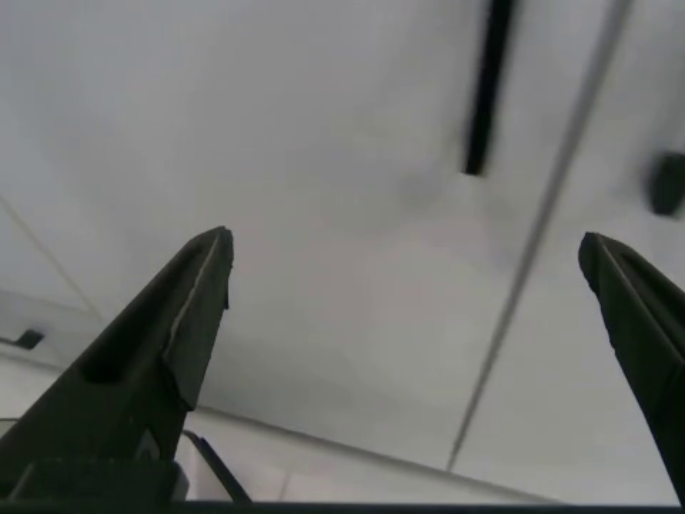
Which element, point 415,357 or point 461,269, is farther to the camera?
point 415,357

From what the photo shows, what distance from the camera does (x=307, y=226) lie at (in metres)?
0.306

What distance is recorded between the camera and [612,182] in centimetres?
20.7

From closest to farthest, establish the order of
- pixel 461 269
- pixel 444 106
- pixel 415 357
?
pixel 444 106, pixel 461 269, pixel 415 357

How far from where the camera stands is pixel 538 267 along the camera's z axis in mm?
259

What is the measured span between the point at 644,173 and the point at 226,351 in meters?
0.398

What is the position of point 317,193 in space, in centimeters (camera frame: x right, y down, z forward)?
(-1.4, -3.8, 28.3)

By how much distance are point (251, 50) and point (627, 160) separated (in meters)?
0.181

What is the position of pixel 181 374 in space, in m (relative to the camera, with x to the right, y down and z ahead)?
(-0.030, 0.023, 0.092)

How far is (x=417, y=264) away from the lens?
29.2cm

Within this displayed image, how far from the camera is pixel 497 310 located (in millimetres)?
300

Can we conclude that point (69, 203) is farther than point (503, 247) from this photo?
Yes

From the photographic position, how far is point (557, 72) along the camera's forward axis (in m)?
0.181

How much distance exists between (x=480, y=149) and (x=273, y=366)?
326 millimetres

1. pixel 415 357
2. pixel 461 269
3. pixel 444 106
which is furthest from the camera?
pixel 415 357

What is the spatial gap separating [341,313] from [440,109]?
19.3 cm

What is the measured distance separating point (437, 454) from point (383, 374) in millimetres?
155

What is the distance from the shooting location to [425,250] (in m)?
0.280

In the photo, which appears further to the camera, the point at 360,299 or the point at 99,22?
the point at 360,299

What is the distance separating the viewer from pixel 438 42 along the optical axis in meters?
0.187

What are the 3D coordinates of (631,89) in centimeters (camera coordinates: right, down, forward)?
(11.4, -6.6, 17.6)

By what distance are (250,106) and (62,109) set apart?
0.449 feet

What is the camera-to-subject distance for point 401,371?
1.306 ft
